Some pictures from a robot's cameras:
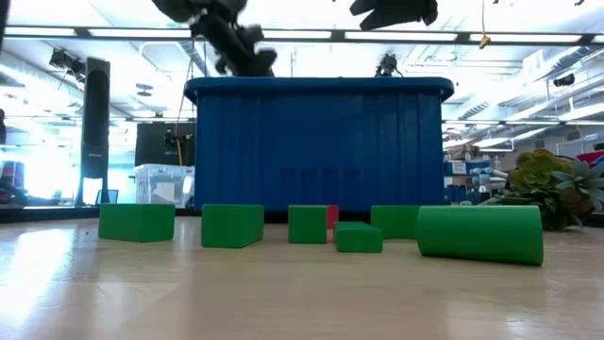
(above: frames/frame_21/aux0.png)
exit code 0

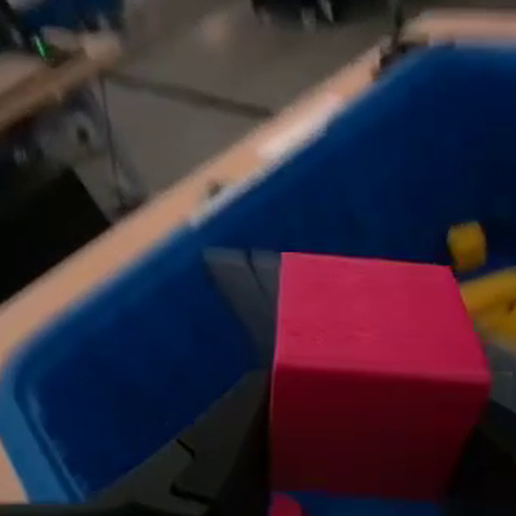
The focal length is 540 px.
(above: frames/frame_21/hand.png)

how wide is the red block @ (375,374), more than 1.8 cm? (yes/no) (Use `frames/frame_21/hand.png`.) Yes.
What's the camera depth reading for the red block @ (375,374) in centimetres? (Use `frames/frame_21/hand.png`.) 7.7 cm.
